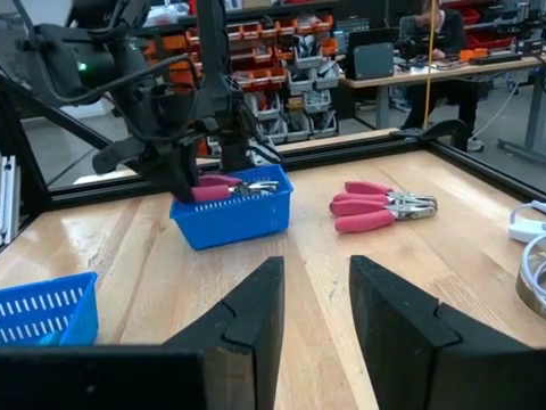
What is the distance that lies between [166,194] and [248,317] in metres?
0.630

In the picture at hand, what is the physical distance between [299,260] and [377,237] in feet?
0.326

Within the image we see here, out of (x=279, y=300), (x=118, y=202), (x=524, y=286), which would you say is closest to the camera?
(x=279, y=300)

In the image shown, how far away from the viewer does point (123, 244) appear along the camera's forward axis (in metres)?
0.514

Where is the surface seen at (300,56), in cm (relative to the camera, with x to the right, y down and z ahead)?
(15.6, -82.9, 205.9)

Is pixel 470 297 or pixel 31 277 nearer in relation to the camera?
pixel 470 297

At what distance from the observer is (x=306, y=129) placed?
2313 mm

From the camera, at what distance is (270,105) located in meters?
2.196

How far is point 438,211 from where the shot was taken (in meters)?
0.477

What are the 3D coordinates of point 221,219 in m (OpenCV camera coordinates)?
(-0.061, 0.017, 0.434)

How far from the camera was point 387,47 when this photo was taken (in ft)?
7.002

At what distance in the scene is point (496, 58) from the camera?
2275 mm

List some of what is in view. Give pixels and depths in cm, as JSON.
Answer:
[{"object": "pliers", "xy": [233, 186], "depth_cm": 48.6}]

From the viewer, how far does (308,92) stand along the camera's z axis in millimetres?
2151

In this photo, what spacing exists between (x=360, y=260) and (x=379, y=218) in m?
0.370

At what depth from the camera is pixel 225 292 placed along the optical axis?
1.263ft

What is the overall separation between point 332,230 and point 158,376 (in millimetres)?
442

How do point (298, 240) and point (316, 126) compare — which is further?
point (316, 126)
